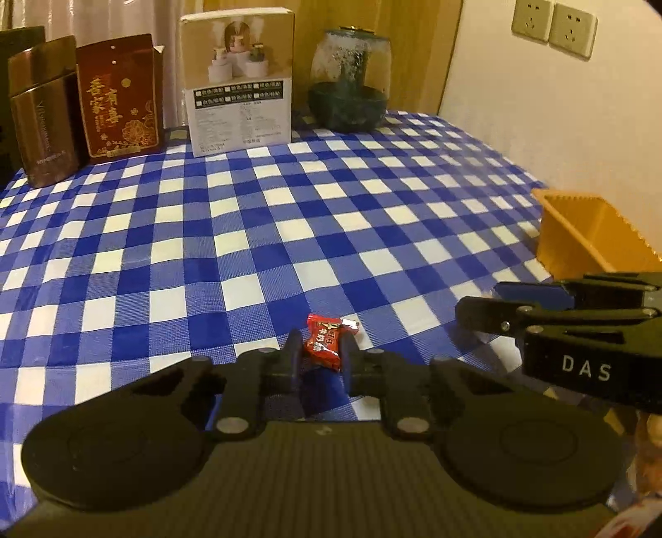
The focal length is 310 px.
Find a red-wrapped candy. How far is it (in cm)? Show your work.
Pixel: (327, 339)
Endpoints: (325, 367), (334, 317)
Span in pixels = √((334 - 325)² + (367 - 317)²) = 51 px
True span ≈ 2.6 cm
Distance = focal length · true span / span in pixels = 310 · 2.6 / 51 = 15.8 cm
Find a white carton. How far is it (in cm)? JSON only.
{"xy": [240, 82], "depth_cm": 31.1}
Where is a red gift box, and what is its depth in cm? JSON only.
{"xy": [120, 99], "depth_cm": 28.4}
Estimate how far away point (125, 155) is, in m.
0.34
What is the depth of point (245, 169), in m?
0.33
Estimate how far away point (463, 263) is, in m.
0.25
